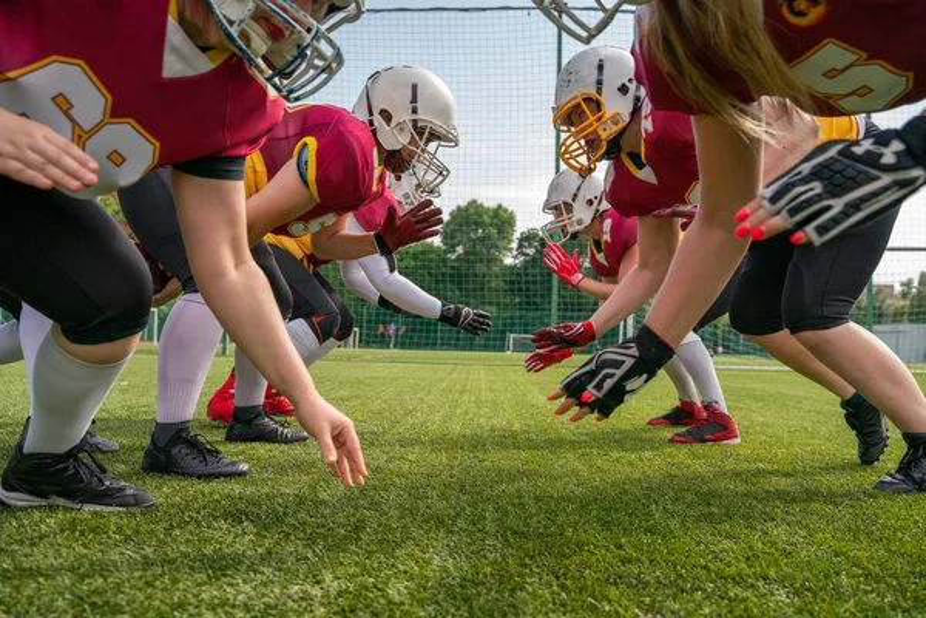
the white sock located at (185, 357) distance from viewpoint	2.38 m
camera-nearest of the red cleat located at (710, 428) and the jersey sleeve located at (337, 169)	the jersey sleeve
the spot at (54, 283) depth value	1.78 m
the white helmet with red facemask located at (594, 105) depth value	2.85 m
